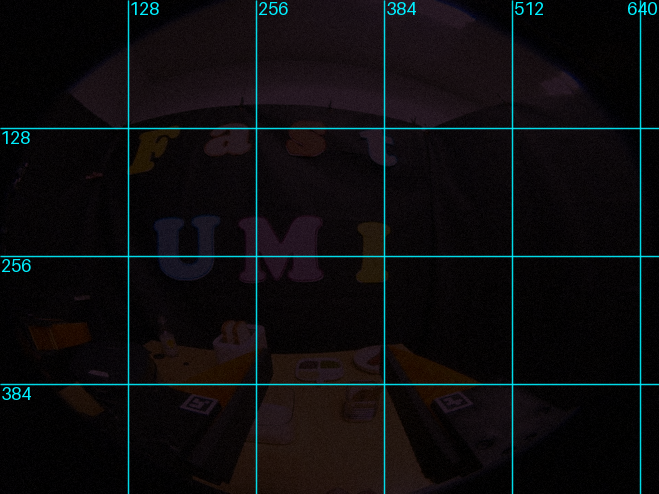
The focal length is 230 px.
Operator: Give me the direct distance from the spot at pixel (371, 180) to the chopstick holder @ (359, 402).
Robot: 108.4cm
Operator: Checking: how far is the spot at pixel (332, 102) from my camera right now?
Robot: 116.2cm
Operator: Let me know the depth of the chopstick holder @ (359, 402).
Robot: 36.0cm
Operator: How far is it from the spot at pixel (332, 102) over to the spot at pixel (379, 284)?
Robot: 130.4cm
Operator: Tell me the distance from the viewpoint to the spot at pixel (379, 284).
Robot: 102.3cm
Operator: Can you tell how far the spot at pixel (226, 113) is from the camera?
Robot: 88.9cm
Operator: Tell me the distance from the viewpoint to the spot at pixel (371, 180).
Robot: 109.8cm
